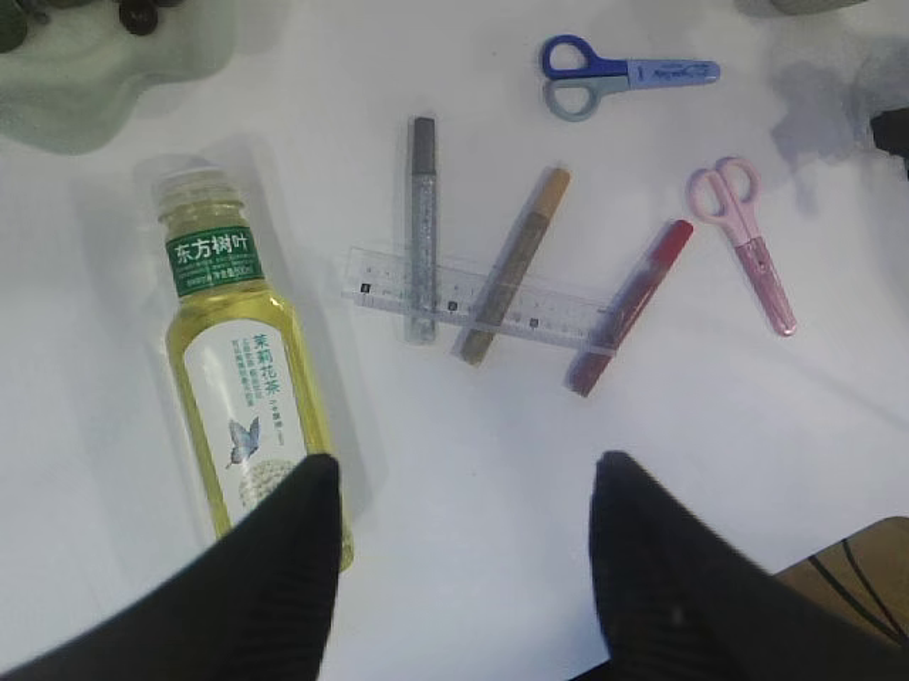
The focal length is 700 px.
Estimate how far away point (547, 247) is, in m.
0.43
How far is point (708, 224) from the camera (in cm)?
45.8
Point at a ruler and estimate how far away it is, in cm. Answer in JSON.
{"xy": [550, 318], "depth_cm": 41.4}
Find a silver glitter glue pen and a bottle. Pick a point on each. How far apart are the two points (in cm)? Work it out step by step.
Silver glitter glue pen: pixel (421, 327), depth ≈ 40.1 cm
Bottle: pixel (247, 389), depth ≈ 32.1 cm
Gap across the image ≈ 8.0 cm
Depth gap = 40.1 − 32.1 = 8.0 cm
Straight-line distance = √(gap across the image² + depth gap²) = √(8.0² + 8.0²) = 11.3 cm
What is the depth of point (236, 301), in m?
0.33
